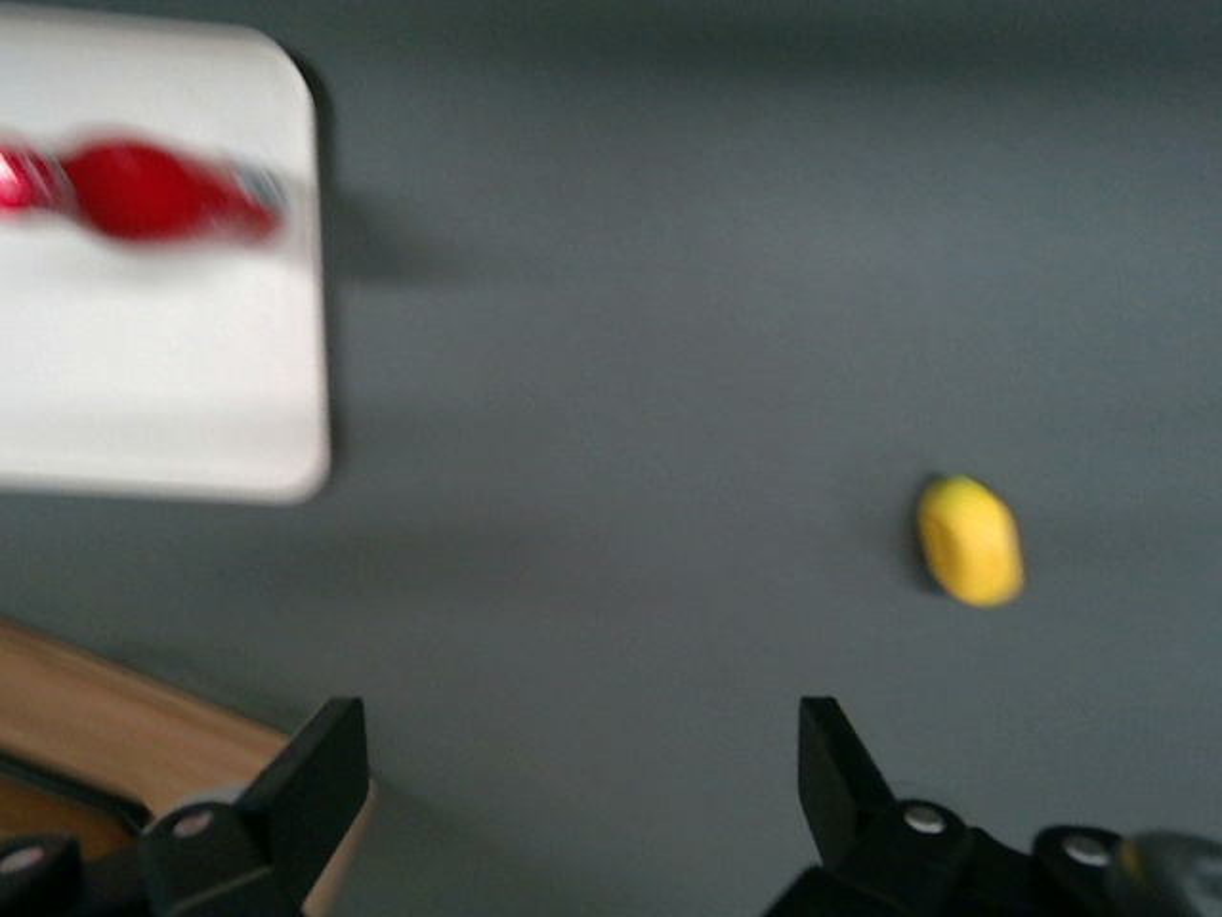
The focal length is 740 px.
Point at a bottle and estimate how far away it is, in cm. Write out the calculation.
Position in the image: (134, 190)
Edges: (142, 140), (142, 241)
Size in the image = 241 − 140 = 101 px
Actual size ≈ 4.2 cm
Distance = focal length × actual size / size in the image = 740 × 4.2 / 101 = 30.8 cm
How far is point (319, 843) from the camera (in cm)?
12.0
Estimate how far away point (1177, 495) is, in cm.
49.6
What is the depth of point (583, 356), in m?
0.46
